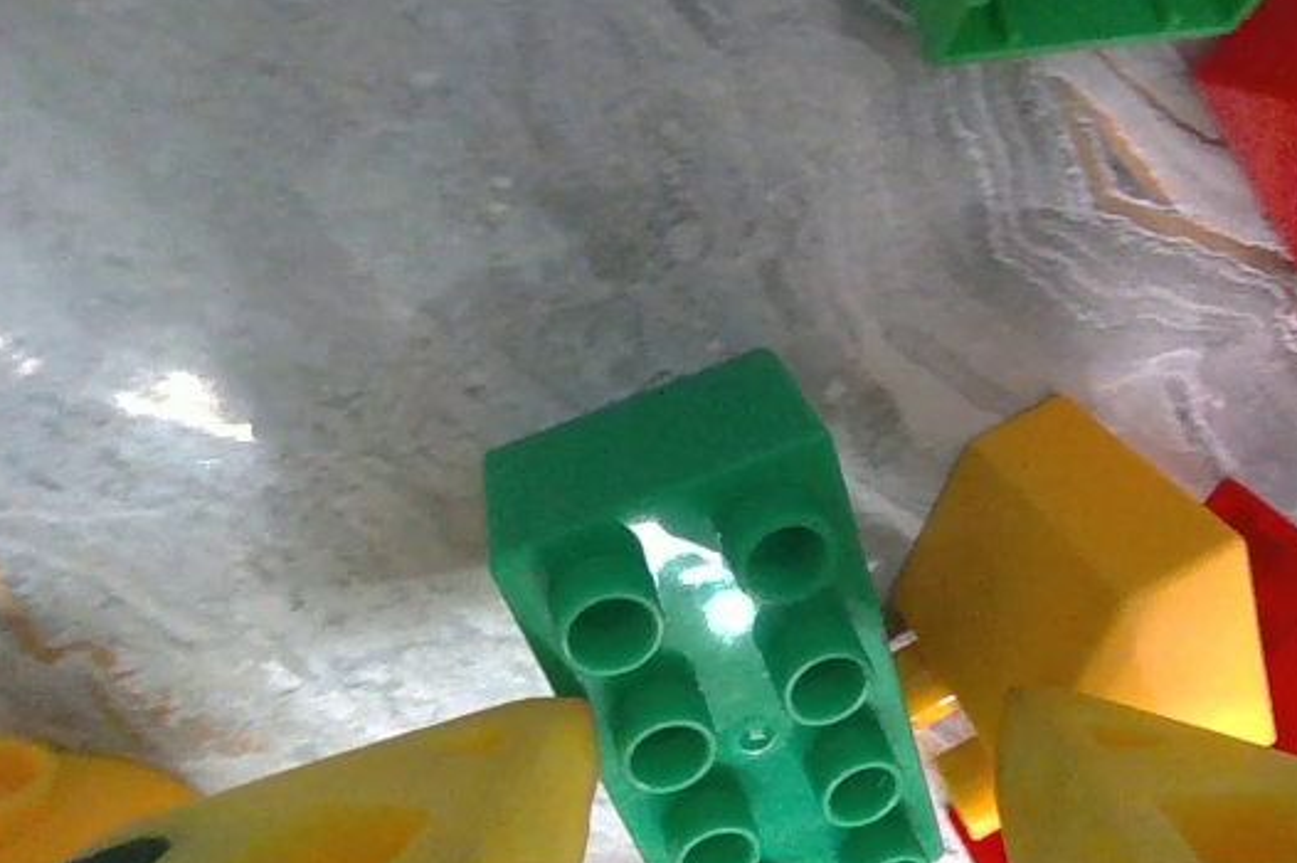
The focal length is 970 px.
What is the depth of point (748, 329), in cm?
10.0
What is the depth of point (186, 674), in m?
0.098
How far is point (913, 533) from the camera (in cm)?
11.8
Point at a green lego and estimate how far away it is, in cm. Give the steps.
Pixel: (681, 578)
Edge pixels: (596, 721), (880, 614)
Apparent size = √((880 − 596)² + (721 − 614)²) = 303 px
Physical size ≈ 2.9 cm
Distance from the camera = focal length × physical size ÷ apparent size = 970 × 2.9 ÷ 303 = 9.3 cm
